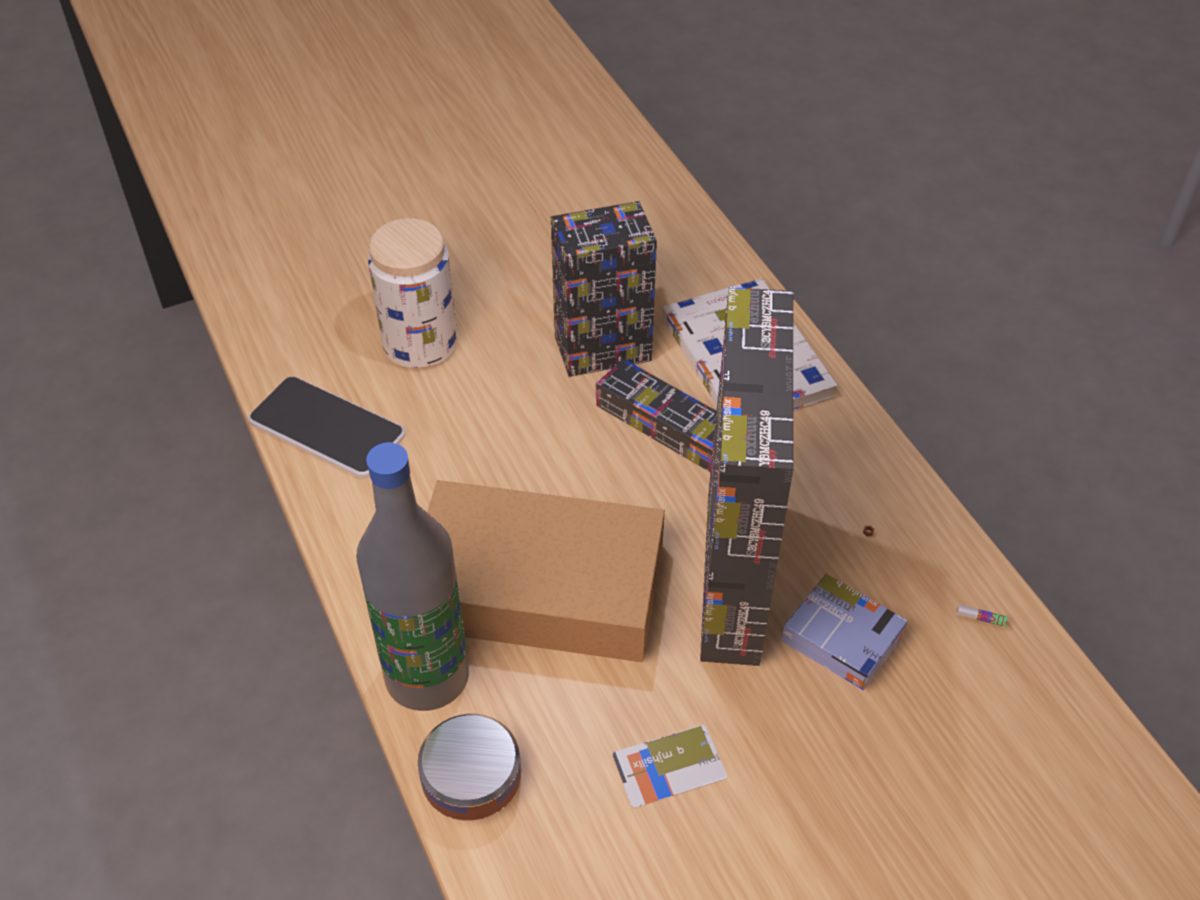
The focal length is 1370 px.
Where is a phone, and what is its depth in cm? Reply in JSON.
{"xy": [324, 424], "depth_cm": 141.0}
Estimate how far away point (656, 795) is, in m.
1.15
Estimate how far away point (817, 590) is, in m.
1.26
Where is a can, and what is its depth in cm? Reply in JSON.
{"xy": [469, 767], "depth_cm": 113.3}
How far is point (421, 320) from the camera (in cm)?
141.3
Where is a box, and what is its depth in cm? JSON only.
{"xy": [748, 474], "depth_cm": 103.0}
